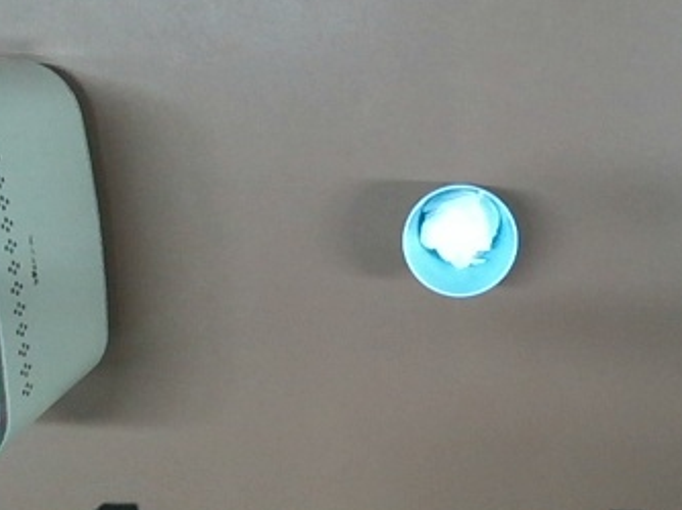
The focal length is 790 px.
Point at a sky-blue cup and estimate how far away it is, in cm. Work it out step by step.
Location: (456, 282)
Edge pixels: (403, 240), (517, 240)
Size in pixels = 517 - 403 = 114 px
Physical size ≈ 8.4 cm
Depth = focal length × physical size / size in pixels = 790 × 8.4 / 114 = 58.2 cm
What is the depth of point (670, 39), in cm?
58.0
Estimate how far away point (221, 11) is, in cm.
58.2
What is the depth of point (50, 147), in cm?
53.6
